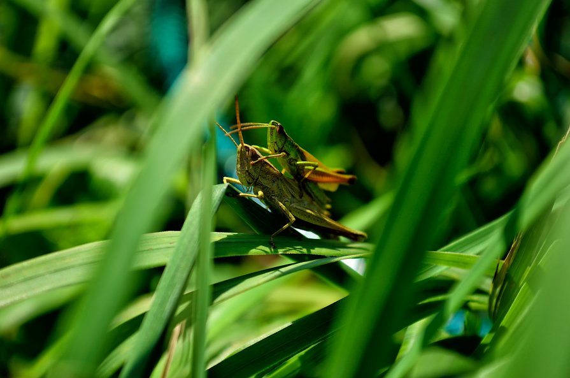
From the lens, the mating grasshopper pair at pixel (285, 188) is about 9.8 cm away.
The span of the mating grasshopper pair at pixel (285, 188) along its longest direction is 3.1 cm.
